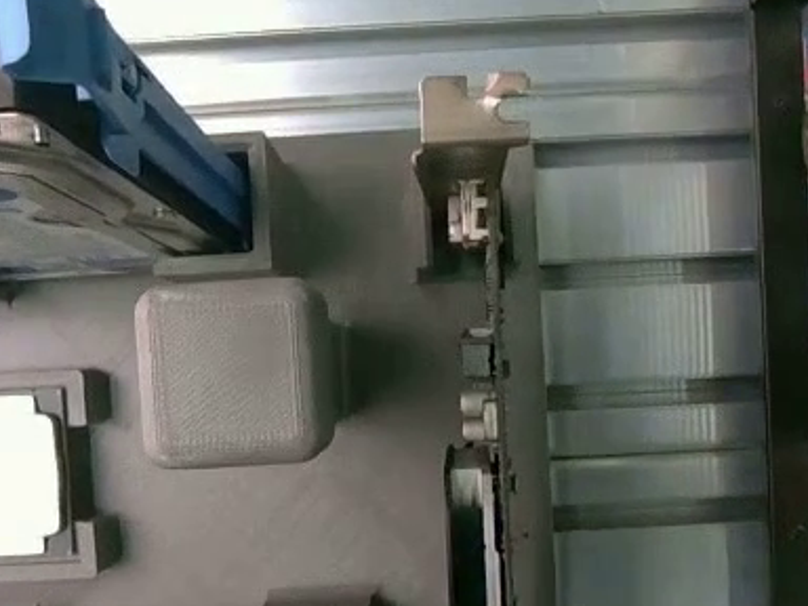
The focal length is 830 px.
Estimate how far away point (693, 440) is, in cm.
27.4
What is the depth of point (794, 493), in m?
0.256
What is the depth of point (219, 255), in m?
0.229
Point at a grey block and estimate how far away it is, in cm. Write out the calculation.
Location: (236, 354)
Edges: (141, 379), (338, 368)
Size in pixels = √((338 - 141)² + (379 - 368)²) = 197 px
Real size ≈ 3.1 cm
Distance from the camera = focal length × real size / size in pixels = 830 × 3.1 / 197 = 13.1 cm
